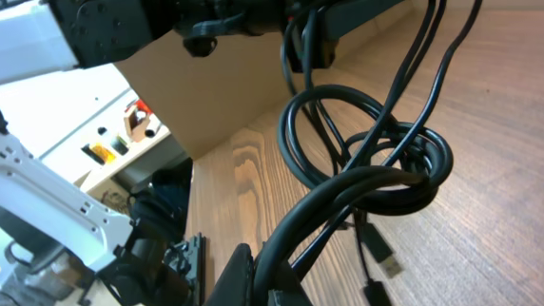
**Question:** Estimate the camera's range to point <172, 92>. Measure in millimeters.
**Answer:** 871

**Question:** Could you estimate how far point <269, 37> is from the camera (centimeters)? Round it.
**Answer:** 85

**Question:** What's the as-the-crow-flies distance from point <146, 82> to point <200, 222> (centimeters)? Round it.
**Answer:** 44

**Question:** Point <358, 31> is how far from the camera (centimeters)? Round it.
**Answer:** 88

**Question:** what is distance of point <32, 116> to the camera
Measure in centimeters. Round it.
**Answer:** 240

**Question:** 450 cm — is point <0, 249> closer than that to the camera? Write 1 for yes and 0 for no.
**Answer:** 1

